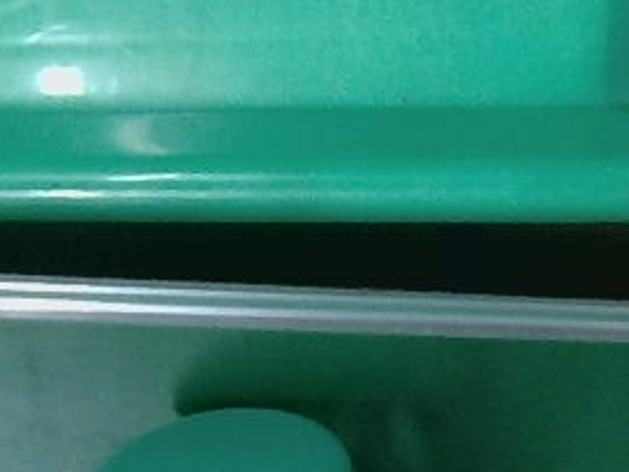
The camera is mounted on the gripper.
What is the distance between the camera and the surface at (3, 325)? about 18.1 cm
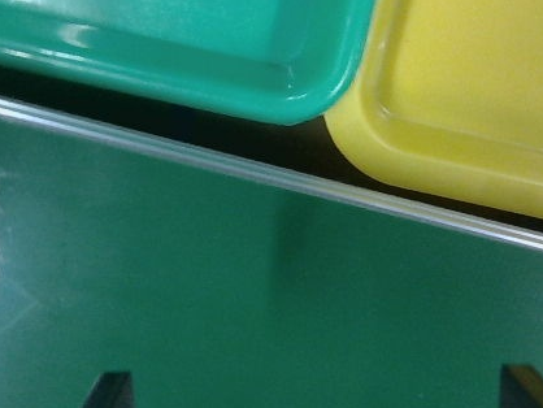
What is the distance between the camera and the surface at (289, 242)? about 19.3 cm
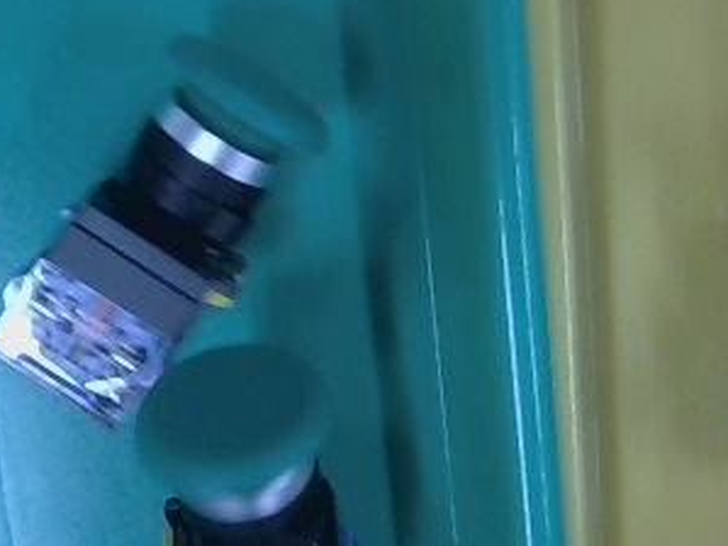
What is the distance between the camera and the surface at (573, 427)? about 26.0 cm
